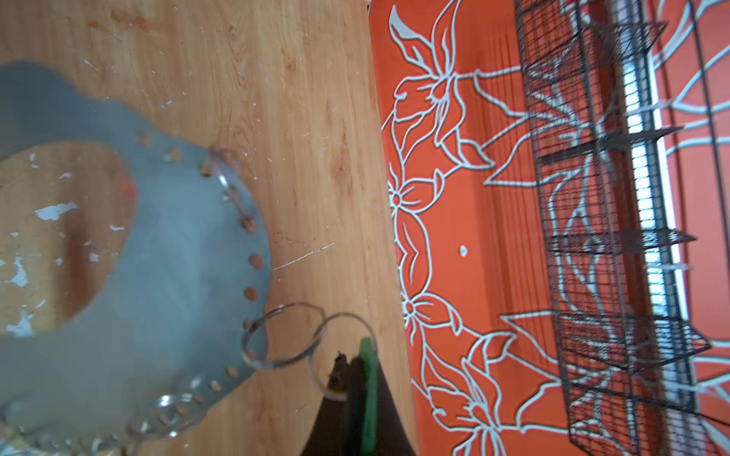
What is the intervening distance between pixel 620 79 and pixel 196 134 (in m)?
0.540

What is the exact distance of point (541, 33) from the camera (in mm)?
407

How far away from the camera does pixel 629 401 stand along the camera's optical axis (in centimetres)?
36.7

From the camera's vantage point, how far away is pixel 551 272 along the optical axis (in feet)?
1.201

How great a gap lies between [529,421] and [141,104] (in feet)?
2.327

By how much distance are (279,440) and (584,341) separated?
1.503 ft

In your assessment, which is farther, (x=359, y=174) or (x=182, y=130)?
(x=359, y=174)

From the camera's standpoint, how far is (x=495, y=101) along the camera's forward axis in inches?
18.31

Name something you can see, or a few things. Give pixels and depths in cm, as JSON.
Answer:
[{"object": "green key", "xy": [372, 394], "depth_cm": 7.4}]

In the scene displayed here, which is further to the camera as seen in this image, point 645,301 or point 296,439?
point 645,301

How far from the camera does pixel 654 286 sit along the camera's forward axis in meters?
0.337

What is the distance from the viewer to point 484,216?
48.7 cm

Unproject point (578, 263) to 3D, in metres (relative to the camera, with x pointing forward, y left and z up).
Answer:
(0.398, -0.346, -0.060)

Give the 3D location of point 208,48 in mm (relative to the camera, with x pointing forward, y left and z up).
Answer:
(281, 163, 179)

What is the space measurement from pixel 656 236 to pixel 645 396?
0.211 meters

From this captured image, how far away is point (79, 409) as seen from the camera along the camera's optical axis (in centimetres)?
17.7

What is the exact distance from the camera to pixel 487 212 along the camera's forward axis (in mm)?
485

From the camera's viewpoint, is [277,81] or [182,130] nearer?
[182,130]
